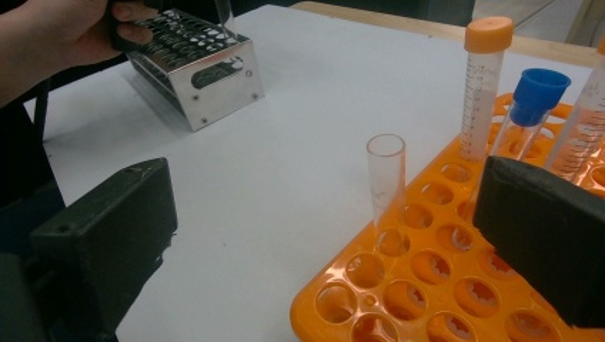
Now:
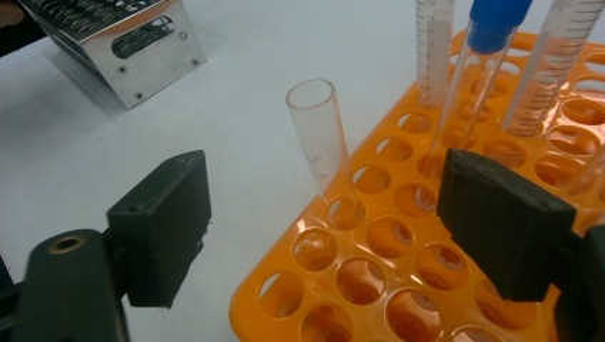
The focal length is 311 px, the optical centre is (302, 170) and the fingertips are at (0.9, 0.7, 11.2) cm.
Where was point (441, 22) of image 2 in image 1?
[487, 91]
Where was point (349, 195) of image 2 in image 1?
[398, 227]
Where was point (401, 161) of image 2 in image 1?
[442, 204]
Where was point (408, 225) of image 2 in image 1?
[447, 259]
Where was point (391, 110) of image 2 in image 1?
[435, 159]
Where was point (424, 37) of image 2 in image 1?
[471, 103]
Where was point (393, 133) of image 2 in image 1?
[435, 179]
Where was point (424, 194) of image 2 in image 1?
[460, 236]
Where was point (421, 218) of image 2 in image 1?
[458, 254]
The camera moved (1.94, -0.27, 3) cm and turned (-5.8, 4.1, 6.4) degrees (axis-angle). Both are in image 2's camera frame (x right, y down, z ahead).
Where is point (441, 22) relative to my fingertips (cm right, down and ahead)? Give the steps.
In image 1: (487, 91)
Lens distortion: small, but there's too little parallax to triangulate reliably
Estimated depth ≈ 13.9 cm
Right of the camera = (x - centre x) · depth / focal length = (441 - 302) · 13.9 / 311 = 6.2 cm
Down from the camera = (y - centre y) · depth / focal length = (22 - 170) · 13.9 / 311 = -6.6 cm
From the fingertips = (right, down, depth) - fingertips = (6.2, -6.6, 13.9) - (0.9, 0.7, 11.2) = (5.3, -7.3, 2.7) cm
Between the fingers? no
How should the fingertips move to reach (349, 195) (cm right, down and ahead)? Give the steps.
In image 1: (398, 227)
Lens distortion: small
With the camera's turn undone = (398, 227) rotated by (5.8, -4.1, -6.4) degrees = (377, 185)
Parallax in x = 377 - 349 = 28 px
Pixels from centre = 377 - 302 = 75 px
Depth = (focal length · move right - pixels from centre · move ahead) / parallax = (311 · 1.94 - 75 · 3) / 28 = (603.34 - 225) / 28 = 378.34 / 28 = 13.5 cm
Right of the camera = (x - centre x) · depth / focal length = (349 - 302) · 13.5 / 311 = 2.0 cm
Down from the camera = (y - centre y) · depth / focal length = (195 - 170) · 13.5 / 311 = 1.1 cm
From the fingertips = (right, down, depth) - fingertips = (2.0, 1.1, 13.5) - (0.9, 0.7, 11.2) = (1.1, 0.4, 2.3) cm
Between the fingers? no
